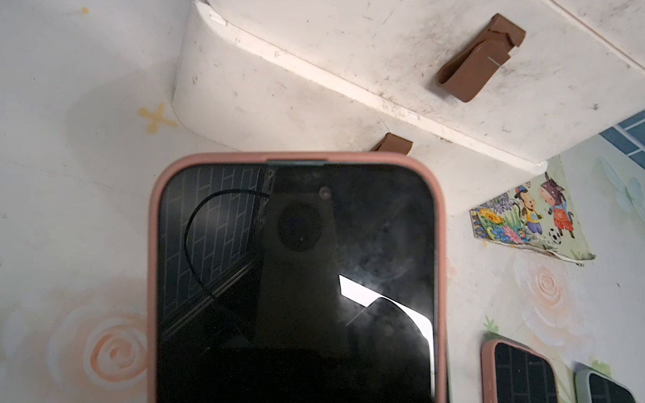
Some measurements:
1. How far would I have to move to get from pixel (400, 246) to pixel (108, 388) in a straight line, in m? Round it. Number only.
0.15
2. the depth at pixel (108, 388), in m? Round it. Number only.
0.15
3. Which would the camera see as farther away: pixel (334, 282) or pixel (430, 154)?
pixel (430, 154)
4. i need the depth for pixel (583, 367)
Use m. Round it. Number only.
0.34
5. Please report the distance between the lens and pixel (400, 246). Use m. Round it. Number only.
0.08
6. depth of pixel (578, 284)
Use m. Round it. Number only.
0.39
